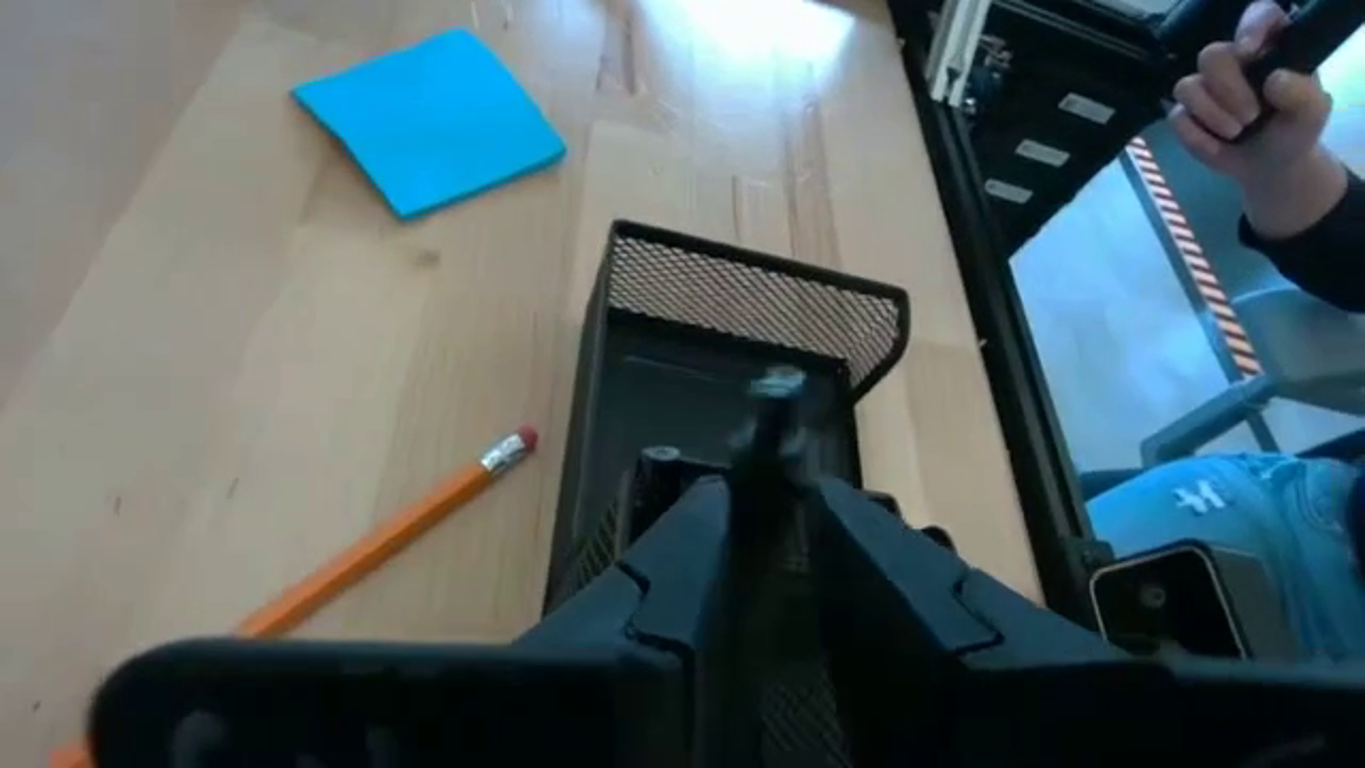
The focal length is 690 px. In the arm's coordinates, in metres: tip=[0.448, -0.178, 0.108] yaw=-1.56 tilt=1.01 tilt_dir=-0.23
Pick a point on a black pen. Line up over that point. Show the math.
Black pen: at (762, 436)
Going straight down, the gripper lands at: (752, 511)
Gap right in the image: about -0.004 m
Gap up in the image: about 0.005 m
Image right, in the arm's axes = (cos(yaw), sin(yaw)) = (cos(-1.56), sin(-1.56)) = (0.011, -1.000)
Image up, in the arm's axes = (-sin(yaw), cos(yaw)) = (1.000, 0.011)
Move = gap right * image right + gap up * image up = -0.004 * (0.011, -1.000) + 0.005 * (1.000, 0.011) = (0.005, 0.004) m
Goal = tip + move = (0.448, -0.178) + (0.005, 0.004) = (0.453, -0.174) m
Distance to move = sqrt(0.005^2 + 0.004^2) = 0.006 m
Lined up already (within 0.02 m)? 0.006 < 0.02, so yes
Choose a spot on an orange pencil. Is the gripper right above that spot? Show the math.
Orange pencil: at (395, 532)
Going straight down, the gripper lands at: (752, 511)
Gap right in the image: about -0.060 m
Gap up in the image: about 0.032 m (as if seen from straight overhead; perspective puts the point's pixel below the landing spot)
Image right, in the arm's axes = (cos(yaw), sin(yaw)) = (cos(-1.56), sin(-1.56)) = (0.011, -1.000)
Image up, in the arm's axes = (-sin(yaw), cos(yaw)) = (1.000, 0.011)
Move = gap right * image right + gap up * image up = -0.060 * (0.011, -1.000) + 0.032 * (1.000, 0.011) = (0.031, 0.060) m
Goal = tip + move = (0.448, -0.178) + (0.031, 0.060) = (0.479, -0.118) m
Distance to move = sqrt(0.031^2 + 0.060^2) = 0.068 m
Lined up (within 0.02 m)? 0.068 >= 0.02, so no
